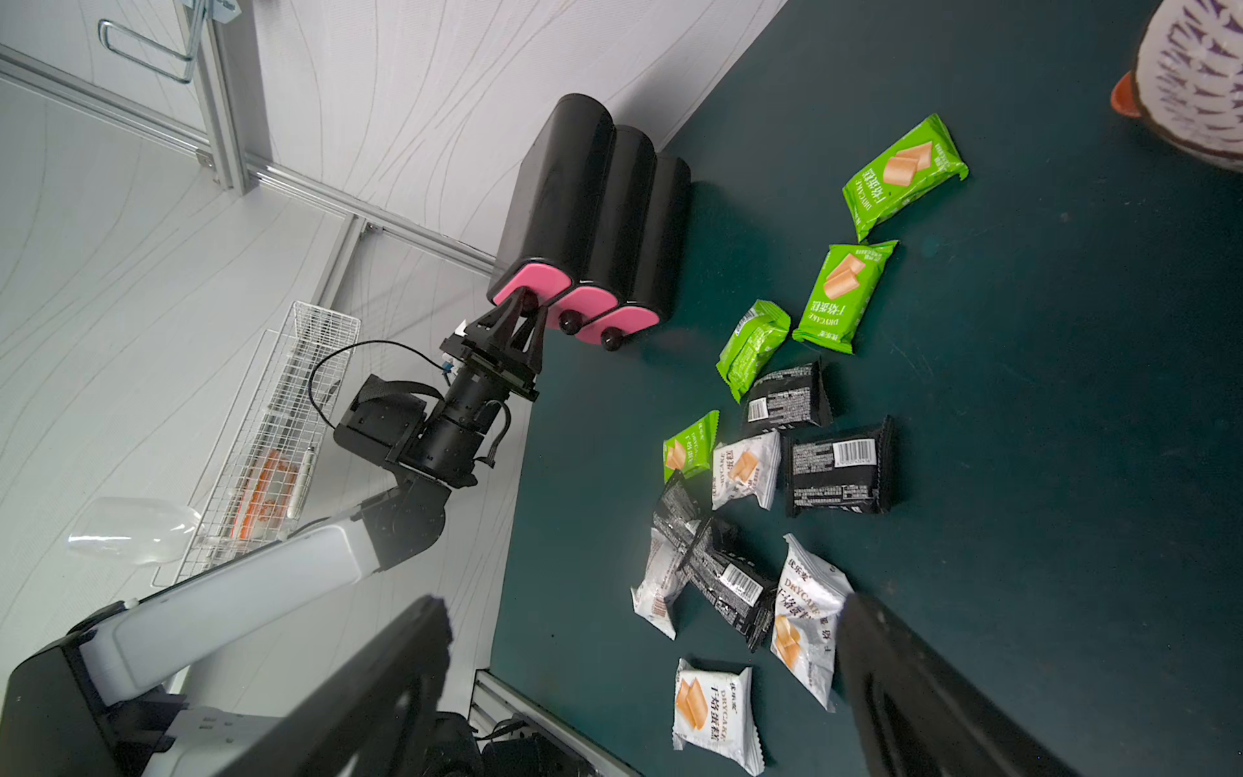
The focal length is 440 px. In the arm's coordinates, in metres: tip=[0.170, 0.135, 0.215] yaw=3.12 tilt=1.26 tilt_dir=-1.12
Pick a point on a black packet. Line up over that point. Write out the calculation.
Black packet: pixel (839, 471)
Where the gripper would land: (1019, 650)
Offset right in the image ~ -0.057 m
Offset up in the image ~ 0.095 m
Image right, in the arm's axes = (cos(yaw), sin(yaw)) = (cos(3.12), sin(3.12)) = (-1.000, 0.022)
Image up, in the arm's axes = (-sin(yaw), cos(yaw)) = (-0.022, -1.000)
Move = offset right * image right + offset up * image up = -0.057 * (-1.000, 0.022) + 0.095 * (-0.022, -1.000) = (0.055, -0.096) m
Target = tip + move = (0.170, 0.135) + (0.055, -0.096) = (0.225, 0.039) m
Length of the move = sqrt(0.055**2 + (-0.096)**2) = 0.111 m
Lined up already (within 0.02 m)? 0.111 >= 0.02, so no
